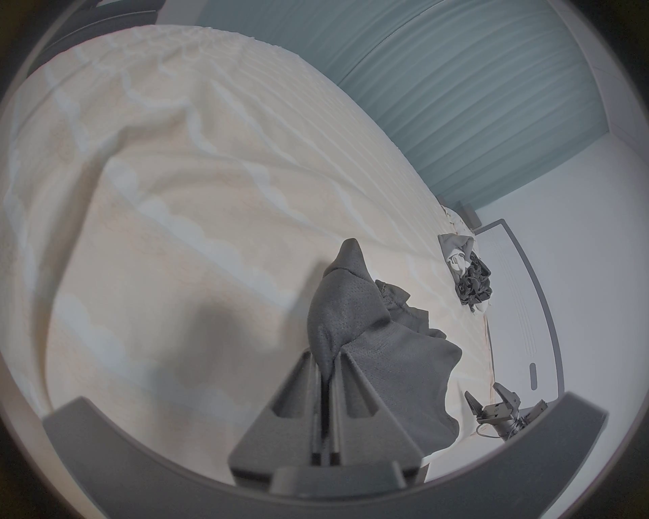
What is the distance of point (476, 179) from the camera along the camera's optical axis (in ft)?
4.06

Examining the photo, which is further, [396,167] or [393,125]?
[393,125]

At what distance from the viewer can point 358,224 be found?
0.705 feet

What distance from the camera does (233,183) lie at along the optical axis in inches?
4.72

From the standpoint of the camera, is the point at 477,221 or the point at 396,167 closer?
the point at 396,167

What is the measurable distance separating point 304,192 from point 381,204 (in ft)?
0.60

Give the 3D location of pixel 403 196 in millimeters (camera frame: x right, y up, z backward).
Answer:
(223, 179, -453)

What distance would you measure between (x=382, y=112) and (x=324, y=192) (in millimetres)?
1484

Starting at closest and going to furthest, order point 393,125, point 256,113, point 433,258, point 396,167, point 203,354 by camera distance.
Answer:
point 203,354 < point 256,113 < point 433,258 < point 396,167 < point 393,125

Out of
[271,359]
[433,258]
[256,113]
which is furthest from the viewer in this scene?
[433,258]

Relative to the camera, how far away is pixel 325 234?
16.6 cm

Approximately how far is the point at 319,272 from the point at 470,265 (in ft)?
2.09

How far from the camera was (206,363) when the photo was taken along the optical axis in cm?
7.0

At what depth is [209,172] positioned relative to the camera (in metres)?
0.11

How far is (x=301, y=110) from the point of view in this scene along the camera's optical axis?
0.866 feet

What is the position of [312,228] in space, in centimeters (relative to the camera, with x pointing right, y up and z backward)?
(-1.1, 2.8, -15.8)

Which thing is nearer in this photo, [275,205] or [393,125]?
[275,205]

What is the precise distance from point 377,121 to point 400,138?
23.8 centimetres

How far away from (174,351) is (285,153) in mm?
202

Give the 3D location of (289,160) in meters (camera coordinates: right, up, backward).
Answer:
(-0.038, 0.112, -0.179)

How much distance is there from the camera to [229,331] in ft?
0.28

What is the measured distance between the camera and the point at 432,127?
3.451 ft

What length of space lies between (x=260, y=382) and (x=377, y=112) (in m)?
1.67
